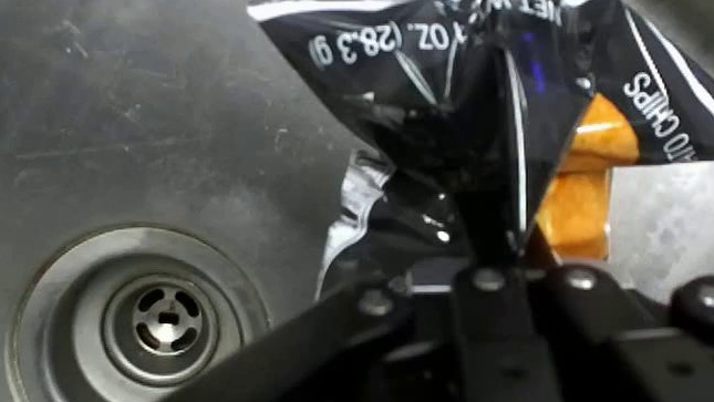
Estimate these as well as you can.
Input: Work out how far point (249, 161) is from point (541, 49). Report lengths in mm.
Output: 212
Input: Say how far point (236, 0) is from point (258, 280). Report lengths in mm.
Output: 121
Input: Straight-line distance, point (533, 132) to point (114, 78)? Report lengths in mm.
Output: 235
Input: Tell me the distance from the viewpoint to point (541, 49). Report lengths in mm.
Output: 149
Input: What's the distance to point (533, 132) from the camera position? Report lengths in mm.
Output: 146
